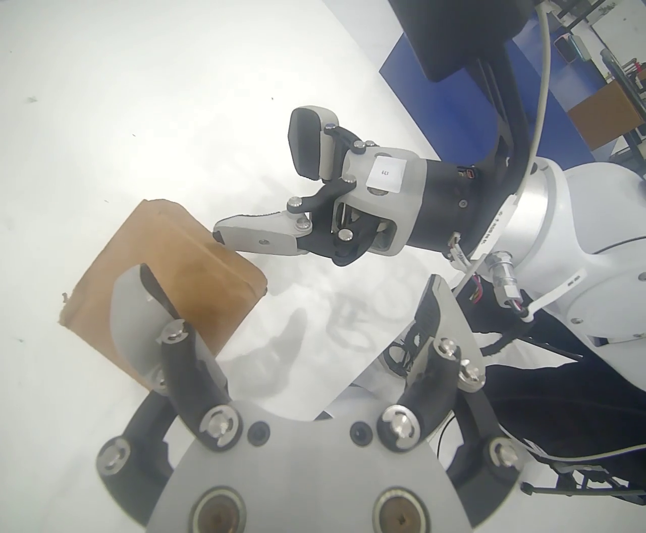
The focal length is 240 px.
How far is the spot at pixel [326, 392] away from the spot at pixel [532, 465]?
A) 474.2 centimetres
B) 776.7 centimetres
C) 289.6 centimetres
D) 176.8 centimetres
D) 176.8 centimetres
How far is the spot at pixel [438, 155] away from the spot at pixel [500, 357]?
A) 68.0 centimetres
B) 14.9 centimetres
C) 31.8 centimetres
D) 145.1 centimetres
D) 145.1 centimetres
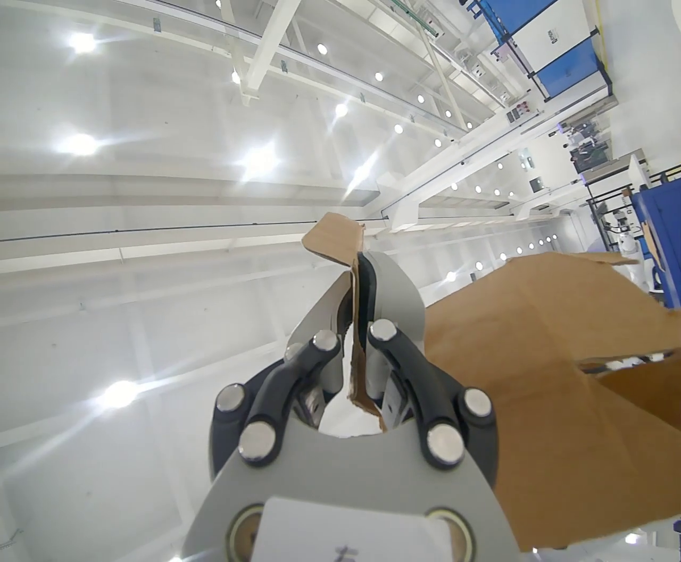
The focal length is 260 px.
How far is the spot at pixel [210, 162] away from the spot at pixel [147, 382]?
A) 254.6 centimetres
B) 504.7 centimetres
A) 254.6 centimetres
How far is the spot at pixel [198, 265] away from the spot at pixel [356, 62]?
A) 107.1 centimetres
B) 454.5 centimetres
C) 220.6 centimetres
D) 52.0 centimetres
B) 454.5 centimetres
